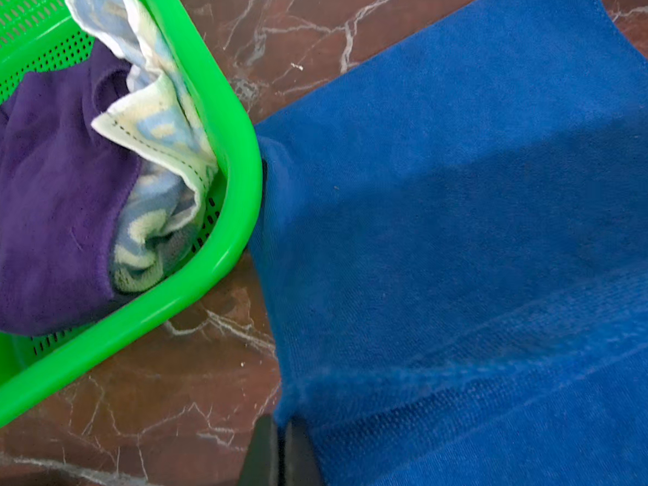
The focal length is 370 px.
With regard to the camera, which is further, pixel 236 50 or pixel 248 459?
pixel 236 50

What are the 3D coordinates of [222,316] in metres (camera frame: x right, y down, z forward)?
(-0.072, 0.047, 0.252)

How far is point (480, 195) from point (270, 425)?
0.203 m

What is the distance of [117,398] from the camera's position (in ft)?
0.802

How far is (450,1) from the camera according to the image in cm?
29.8

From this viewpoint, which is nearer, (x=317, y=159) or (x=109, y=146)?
(x=109, y=146)

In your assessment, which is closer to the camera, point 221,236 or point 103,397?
point 221,236

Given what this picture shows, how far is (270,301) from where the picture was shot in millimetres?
249

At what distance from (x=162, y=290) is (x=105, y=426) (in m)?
0.150

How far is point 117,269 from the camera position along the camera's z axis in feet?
0.631

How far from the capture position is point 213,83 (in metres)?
0.184

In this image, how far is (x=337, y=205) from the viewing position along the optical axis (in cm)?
25.6

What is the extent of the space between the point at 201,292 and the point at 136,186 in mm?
102

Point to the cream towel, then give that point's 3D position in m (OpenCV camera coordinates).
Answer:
(154,129), at (-0.116, -0.073, 0.237)

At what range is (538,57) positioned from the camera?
10.59 inches

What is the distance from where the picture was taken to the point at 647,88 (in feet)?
0.838

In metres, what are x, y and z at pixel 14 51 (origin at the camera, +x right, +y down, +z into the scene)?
(-0.310, -0.179, 0.330)

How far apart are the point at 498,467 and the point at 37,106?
389 mm
